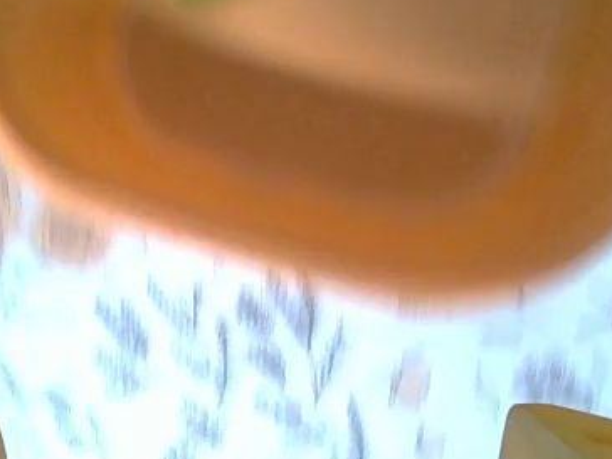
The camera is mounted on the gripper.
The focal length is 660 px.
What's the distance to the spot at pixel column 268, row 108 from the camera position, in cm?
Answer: Approx. 20.3cm
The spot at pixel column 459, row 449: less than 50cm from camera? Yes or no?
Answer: Yes
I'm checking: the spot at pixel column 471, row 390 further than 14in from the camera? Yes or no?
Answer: No
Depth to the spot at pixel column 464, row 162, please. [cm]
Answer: Approx. 19.7cm
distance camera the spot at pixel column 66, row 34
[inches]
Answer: Approx. 7.2in
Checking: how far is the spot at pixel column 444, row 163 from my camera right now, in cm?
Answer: Approx. 19.8cm
